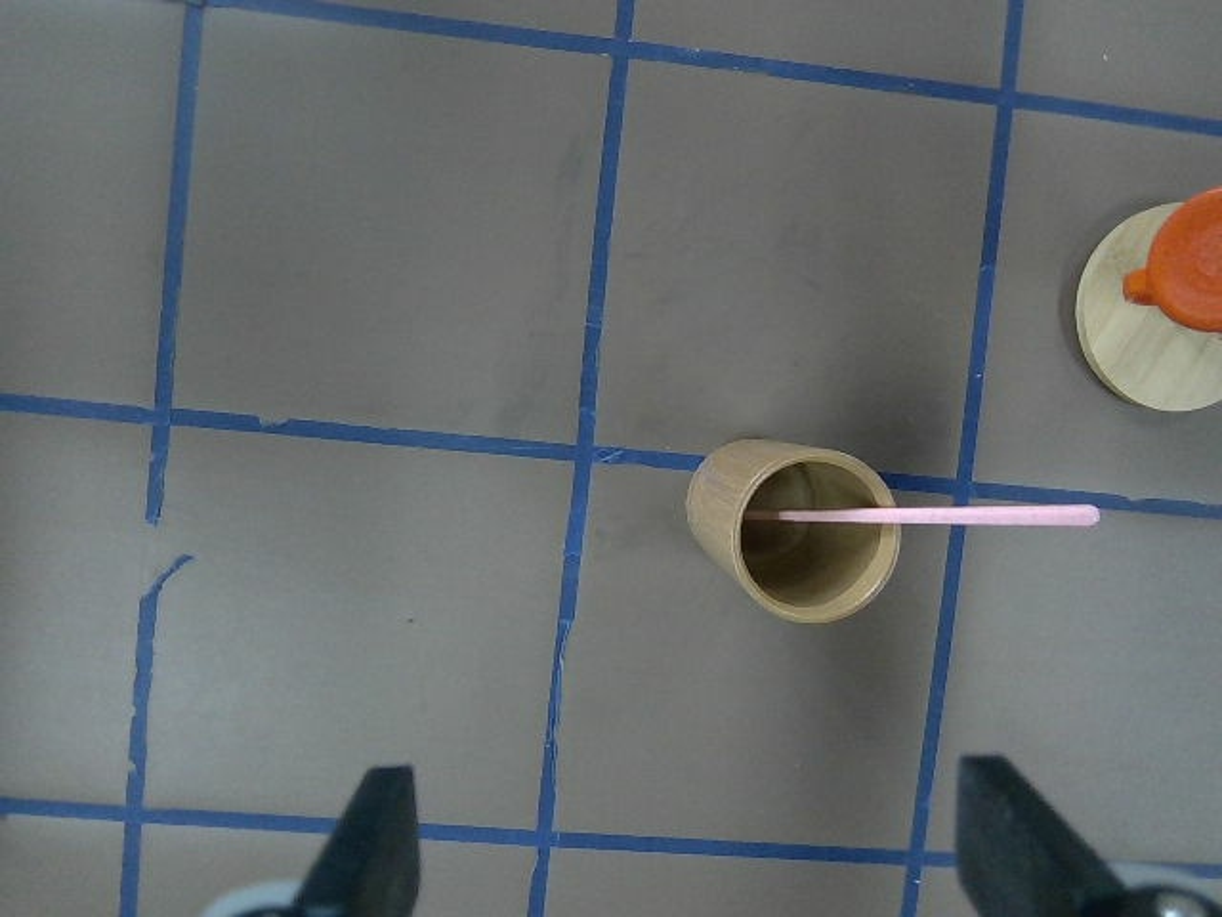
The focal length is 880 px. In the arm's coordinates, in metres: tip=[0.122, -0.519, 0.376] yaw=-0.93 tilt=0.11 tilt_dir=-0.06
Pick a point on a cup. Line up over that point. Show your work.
Cup: at (812, 572)
Where the gripper would land: (593, 550)
Offset right in the image ≈ 0.116 m
Offset up in the image ≈ -0.007 m
Image right, in the arm's axes = (cos(yaw), sin(yaw)) = (cos(-0.93), sin(-0.93)) = (0.598, -0.802)
Image up, in the arm's axes = (-sin(yaw), cos(yaw)) = (0.802, 0.598)
Move = offset right · image right + offset up · image up = 0.116 · (0.598, -0.802) + (-0.007) · (0.802, 0.598) = (0.064, -0.097) m
Target = tip + move = (0.122, -0.519) + (0.064, -0.097) = (0.186, -0.616) m
Distance to move = √(0.064² + (-0.097)²) = 0.116 m
Lined up already (within 0.02 m)? 0.116 ≥ 0.02, so no
